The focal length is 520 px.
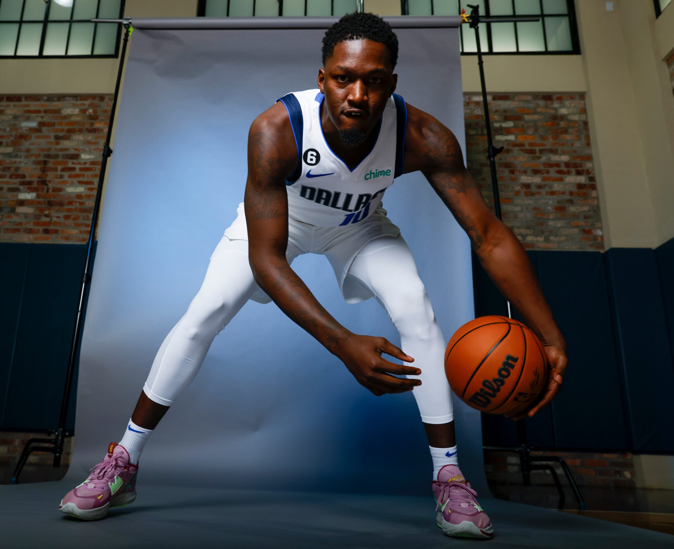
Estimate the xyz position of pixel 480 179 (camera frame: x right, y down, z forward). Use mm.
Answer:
(1158, -761, 4195)

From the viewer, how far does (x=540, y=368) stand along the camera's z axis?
1308 mm

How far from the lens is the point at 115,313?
3021 millimetres

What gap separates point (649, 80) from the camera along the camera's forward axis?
4027 millimetres

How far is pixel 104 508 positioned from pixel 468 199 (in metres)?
1.42

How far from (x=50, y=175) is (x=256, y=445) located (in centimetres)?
311

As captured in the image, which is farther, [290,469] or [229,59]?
[229,59]

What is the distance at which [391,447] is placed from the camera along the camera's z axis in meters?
2.77

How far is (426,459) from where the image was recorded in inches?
109

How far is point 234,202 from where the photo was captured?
3250 mm

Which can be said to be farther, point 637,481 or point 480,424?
point 637,481

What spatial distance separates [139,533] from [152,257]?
82.5 inches

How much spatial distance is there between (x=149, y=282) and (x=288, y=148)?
189 cm

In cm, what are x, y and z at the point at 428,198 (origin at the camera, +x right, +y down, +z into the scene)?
(56, -47, 319)

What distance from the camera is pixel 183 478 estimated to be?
2.68 metres

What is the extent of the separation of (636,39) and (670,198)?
1406mm

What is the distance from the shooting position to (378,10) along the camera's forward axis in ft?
14.2

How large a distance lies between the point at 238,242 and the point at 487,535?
1.15 m

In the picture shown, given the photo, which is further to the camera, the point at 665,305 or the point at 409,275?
the point at 665,305

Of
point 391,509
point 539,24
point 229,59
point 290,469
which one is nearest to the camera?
point 391,509

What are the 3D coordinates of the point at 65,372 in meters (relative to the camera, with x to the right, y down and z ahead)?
(-2.04, 0.73, 3.90)

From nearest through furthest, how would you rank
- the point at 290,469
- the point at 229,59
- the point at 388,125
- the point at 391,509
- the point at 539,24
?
the point at 388,125 < the point at 391,509 < the point at 290,469 < the point at 229,59 < the point at 539,24

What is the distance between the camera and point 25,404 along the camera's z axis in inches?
152
